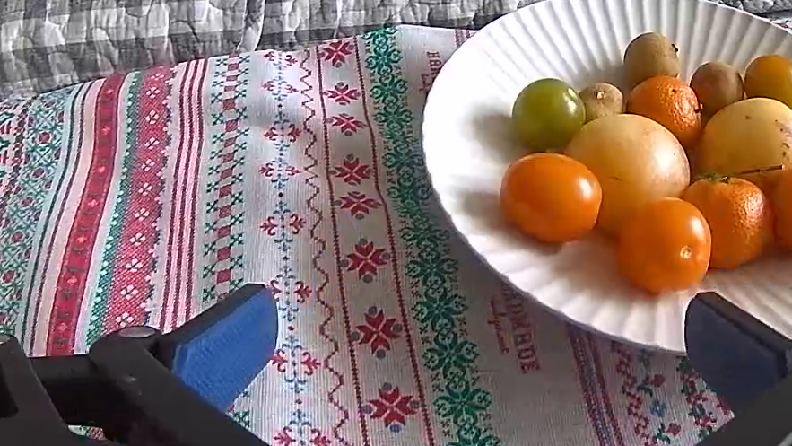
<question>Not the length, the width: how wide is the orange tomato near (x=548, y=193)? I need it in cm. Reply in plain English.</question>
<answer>3.5 cm or so.</answer>
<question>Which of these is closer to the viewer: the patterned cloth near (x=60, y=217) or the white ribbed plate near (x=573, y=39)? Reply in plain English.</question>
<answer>The patterned cloth, by the look of it.</answer>
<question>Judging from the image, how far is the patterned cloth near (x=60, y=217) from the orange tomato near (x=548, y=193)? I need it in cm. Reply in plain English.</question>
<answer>About 21.4 cm.</answer>
